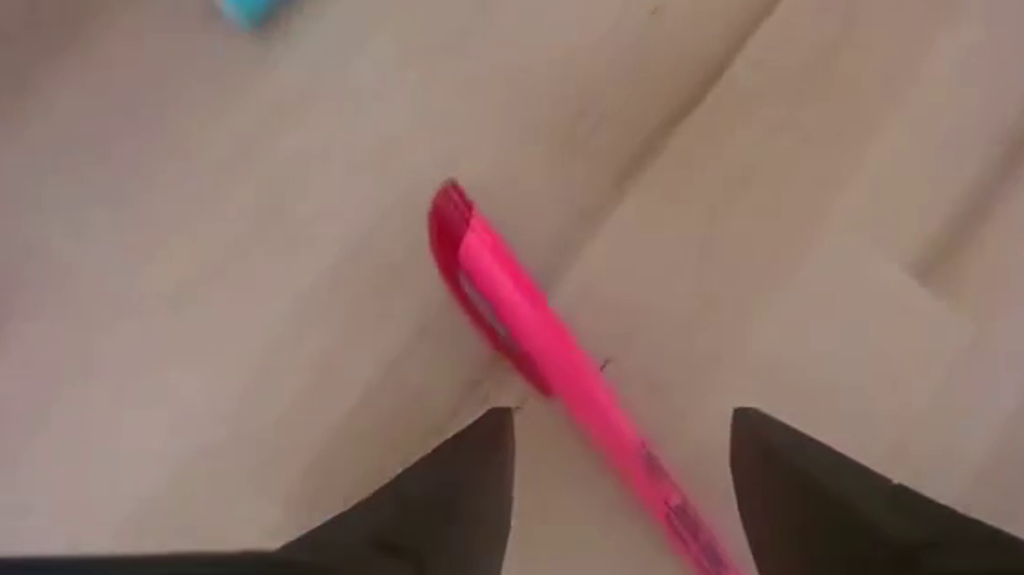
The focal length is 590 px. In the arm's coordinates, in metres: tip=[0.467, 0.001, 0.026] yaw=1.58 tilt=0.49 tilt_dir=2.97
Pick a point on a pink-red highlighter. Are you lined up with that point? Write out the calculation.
Pink-red highlighter: at (539, 347)
Where the gripper would land: (607, 427)
Offset right in the image ≈ -0.016 m
Offset up in the image ≈ 0.018 m
Image right, in the arm's axes = (cos(yaw), sin(yaw)) = (cos(1.58), sin(1.58)) = (-0.009, 1.000)
Image up, in the arm's axes = (-sin(yaw), cos(yaw)) = (-1.000, -0.009)
Move = offset right × image right + offset up × image up = -0.016 × (-0.009, 1.000) + 0.018 × (-1.000, -0.009) = (-0.018, -0.016) m
New position = tip + move = (0.467, 0.001) + (-0.018, -0.016) = (0.449, -0.015) m
Distance to move = √((-0.018)² + (-0.016)²) = 0.024 m
Lined up (within 0.02 m)? 0.024 ≥ 0.02, so no
